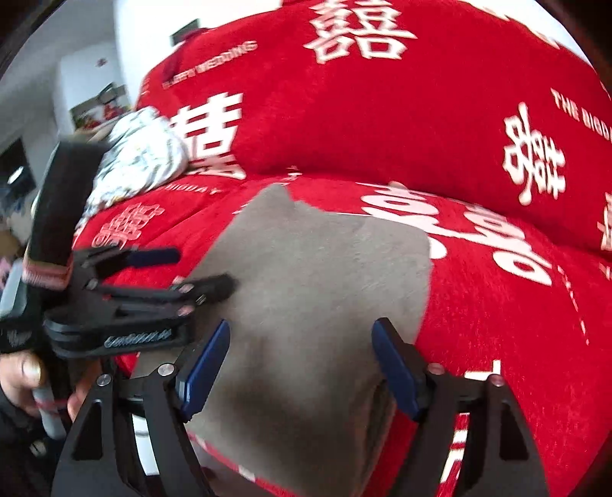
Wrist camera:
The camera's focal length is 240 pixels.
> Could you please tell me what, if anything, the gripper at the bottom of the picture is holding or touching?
The gripper's open jaws are on either side of a grey-brown piece of fabric, but they don't clearly appear to be gripping it.
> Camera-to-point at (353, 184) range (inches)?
18.7
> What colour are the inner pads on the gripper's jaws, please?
The inner pads are dark blue.
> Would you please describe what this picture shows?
A black gripper with blue-lined jaws is in front of a piece of fabric lying on a red covering with white Chinese characters, while a hand holds another dark device at the left and a room is visible in the background.
